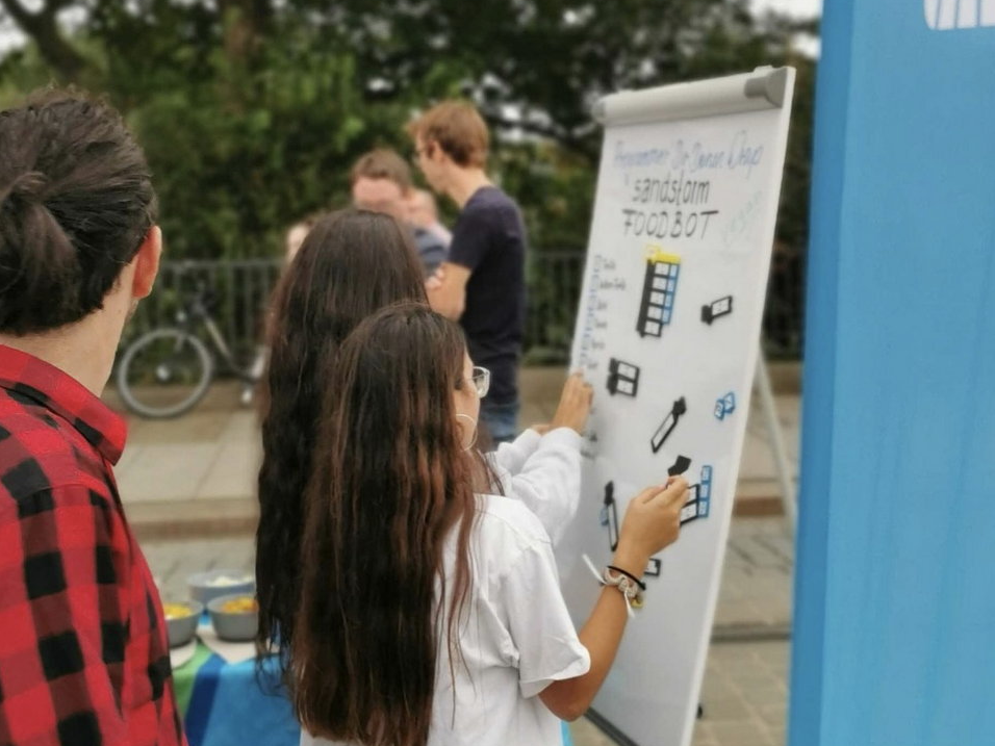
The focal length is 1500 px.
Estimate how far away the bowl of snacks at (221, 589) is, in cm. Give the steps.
Edges: (190, 594), (254, 578)
Real size ≈ 16.9 cm
Size in pixels = sqrt((254 - 190)^2 + (594 - 578)^2) = 66 px
Depth = focal length * real size / size in pixels = 1500 * 16.9 / 66 = 384.1 cm
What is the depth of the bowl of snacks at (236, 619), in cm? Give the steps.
Edges: (210, 617), (258, 617)
Real size ≈ 11.1 cm
Size in pixels = 258 - 210 = 48 px
Depth = focal length * real size / size in pixels = 1500 * 11.1 / 48 = 346.9 cm
